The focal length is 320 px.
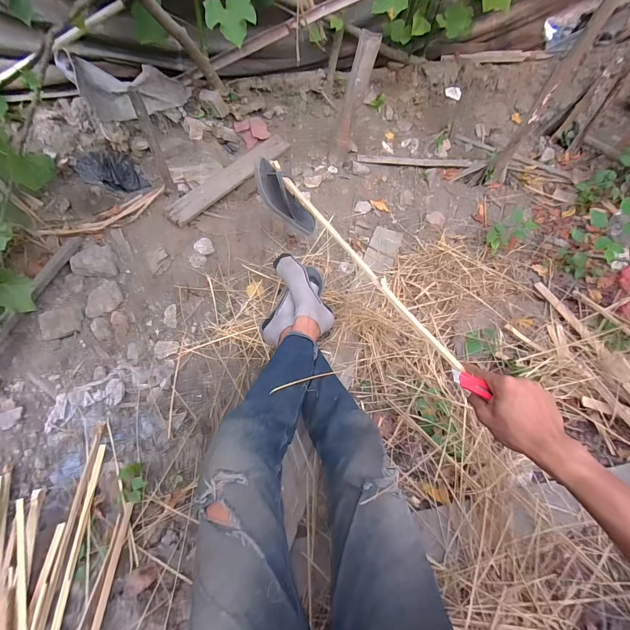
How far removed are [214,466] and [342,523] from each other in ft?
0.73

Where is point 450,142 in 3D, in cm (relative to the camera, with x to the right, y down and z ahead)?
(59.1, -75.0, 139.6)

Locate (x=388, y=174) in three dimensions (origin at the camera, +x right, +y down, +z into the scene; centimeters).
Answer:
(30.4, -57.6, 132.2)

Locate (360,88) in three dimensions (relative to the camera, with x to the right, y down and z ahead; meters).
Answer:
(0.154, -0.761, 1.080)

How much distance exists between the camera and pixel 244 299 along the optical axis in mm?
1030

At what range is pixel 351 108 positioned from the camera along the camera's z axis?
3.713ft

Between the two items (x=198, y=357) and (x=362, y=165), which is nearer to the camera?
(x=198, y=357)

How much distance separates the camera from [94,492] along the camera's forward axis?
72.4 centimetres

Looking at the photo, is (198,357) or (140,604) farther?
(198,357)

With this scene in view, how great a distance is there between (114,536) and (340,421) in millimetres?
533

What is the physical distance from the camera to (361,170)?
1305 millimetres

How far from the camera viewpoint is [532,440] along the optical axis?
389 millimetres

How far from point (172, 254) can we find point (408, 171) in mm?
992

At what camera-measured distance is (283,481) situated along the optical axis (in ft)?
2.43

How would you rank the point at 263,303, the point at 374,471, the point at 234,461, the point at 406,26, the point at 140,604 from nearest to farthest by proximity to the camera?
the point at 234,461 → the point at 374,471 → the point at 140,604 → the point at 263,303 → the point at 406,26

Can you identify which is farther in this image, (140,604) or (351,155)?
(351,155)

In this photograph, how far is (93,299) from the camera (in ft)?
3.14

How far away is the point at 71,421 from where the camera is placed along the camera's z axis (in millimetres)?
825

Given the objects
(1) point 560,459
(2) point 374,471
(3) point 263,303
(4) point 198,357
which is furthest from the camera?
(3) point 263,303

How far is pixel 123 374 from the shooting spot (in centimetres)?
88.9

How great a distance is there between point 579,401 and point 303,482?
2.385 ft

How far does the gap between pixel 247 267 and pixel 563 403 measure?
97.6 cm

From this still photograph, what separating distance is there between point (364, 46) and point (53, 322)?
123.9cm
